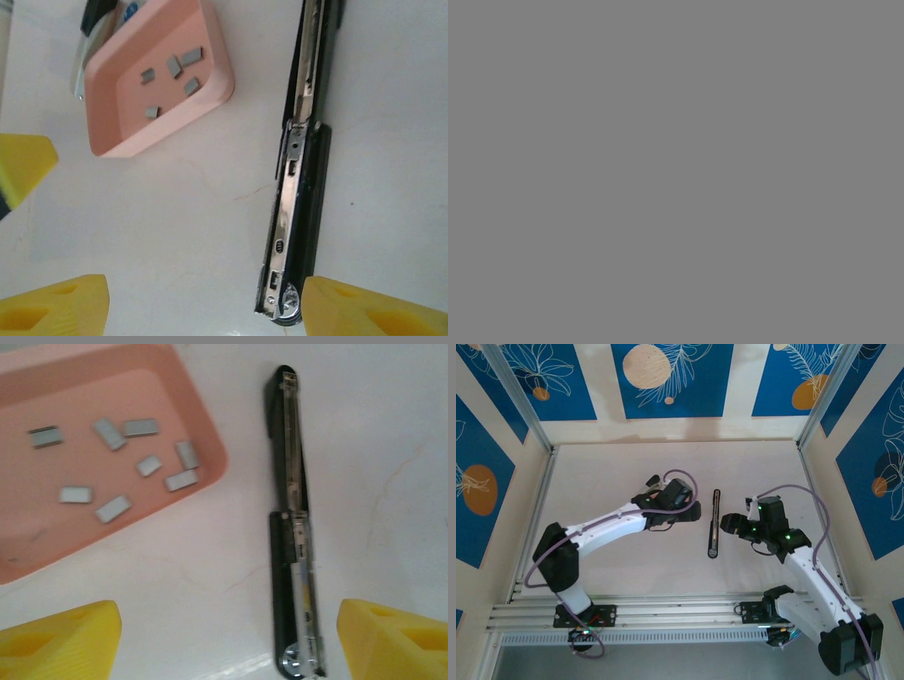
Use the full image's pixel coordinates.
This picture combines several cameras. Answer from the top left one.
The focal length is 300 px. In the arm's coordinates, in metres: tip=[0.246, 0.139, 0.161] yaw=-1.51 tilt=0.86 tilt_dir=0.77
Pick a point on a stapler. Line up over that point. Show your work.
Stapler: pixel (298, 189)
Where the gripper would land: (333, 255)
Offset right in the image ≈ -0.014 m
Offset up in the image ≈ 0.045 m
Image right, in the arm's axes = (cos(yaw), sin(yaw)) = (cos(-1.51), sin(-1.51)) = (0.061, -0.998)
Image up, in the arm's axes = (-sin(yaw), cos(yaw)) = (0.998, 0.061)
Move = offset right × image right + offset up × image up = -0.014 × (0.061, -0.998) + 0.045 × (0.998, 0.061) = (0.044, 0.017) m
Goal = tip + move = (0.246, 0.139) + (0.044, 0.017) = (0.290, 0.156) m
Length of the move = √(0.044² + 0.017²) = 0.047 m
Lined up before moving (within 0.02 m)? 0.047 ≥ 0.02, so no
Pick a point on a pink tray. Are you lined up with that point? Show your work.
Pink tray: pixel (214, 82)
Where the gripper would land: (333, 255)
Offset right in the image ≈ -0.078 m
Offset up in the image ≈ 0.139 m
Image right, in the arm's axes = (cos(yaw), sin(yaw)) = (cos(-1.51), sin(-1.51)) = (0.061, -0.998)
Image up, in the arm's axes = (-sin(yaw), cos(yaw)) = (0.998, 0.061)
Move = offset right × image right + offset up × image up = -0.078 × (0.061, -0.998) + 0.139 × (0.998, 0.061) = (0.134, 0.086) m
Goal = tip + move = (0.246, 0.139) + (0.134, 0.086) = (0.380, 0.225) m
Length of the move = √(0.134² + 0.086²) = 0.159 m
Lined up (within 0.02 m)? 0.159 ≥ 0.02, so no
